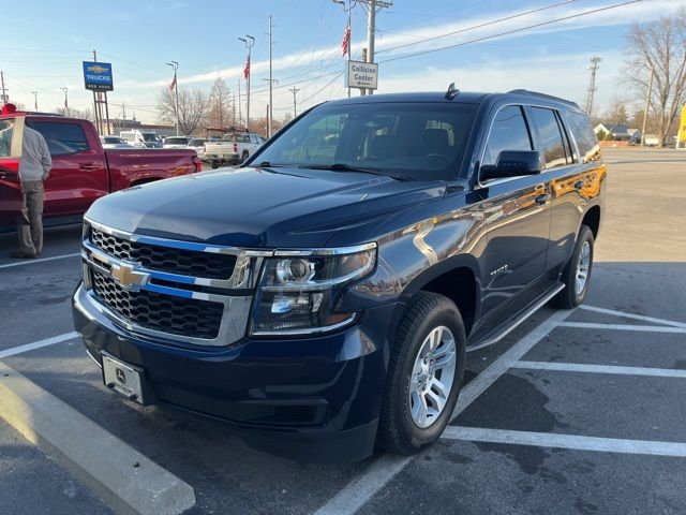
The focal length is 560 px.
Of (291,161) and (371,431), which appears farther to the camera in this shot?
(291,161)

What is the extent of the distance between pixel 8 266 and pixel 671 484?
7.44 metres

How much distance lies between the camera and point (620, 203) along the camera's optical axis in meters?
15.4

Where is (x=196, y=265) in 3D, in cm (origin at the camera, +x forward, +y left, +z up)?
(240, 63, -3)

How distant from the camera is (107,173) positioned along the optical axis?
894cm

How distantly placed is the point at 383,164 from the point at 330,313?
62.4 inches

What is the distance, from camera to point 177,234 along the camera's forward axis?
2.45m

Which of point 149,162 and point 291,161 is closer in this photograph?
point 291,161

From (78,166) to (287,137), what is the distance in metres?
5.55

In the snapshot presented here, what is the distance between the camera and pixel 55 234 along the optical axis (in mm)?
9641

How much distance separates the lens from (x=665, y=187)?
20.3 metres

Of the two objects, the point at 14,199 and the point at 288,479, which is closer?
the point at 288,479

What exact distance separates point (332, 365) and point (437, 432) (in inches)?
42.9

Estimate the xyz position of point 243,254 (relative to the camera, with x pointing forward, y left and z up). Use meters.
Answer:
(2.30, 0.41, 0.01)

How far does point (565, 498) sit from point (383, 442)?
91cm

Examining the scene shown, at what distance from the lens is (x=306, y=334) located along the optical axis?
229 centimetres

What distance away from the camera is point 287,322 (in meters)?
2.31

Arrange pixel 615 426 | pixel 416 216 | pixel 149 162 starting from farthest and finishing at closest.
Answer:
pixel 149 162 > pixel 615 426 > pixel 416 216

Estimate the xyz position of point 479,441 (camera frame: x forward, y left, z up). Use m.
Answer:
(3.18, -0.78, -1.05)

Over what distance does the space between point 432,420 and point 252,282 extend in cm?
139

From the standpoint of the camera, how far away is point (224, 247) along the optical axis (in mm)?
2324

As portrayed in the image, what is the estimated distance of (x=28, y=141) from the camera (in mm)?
7246

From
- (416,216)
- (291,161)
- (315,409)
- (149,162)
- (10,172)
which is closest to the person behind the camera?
(315,409)
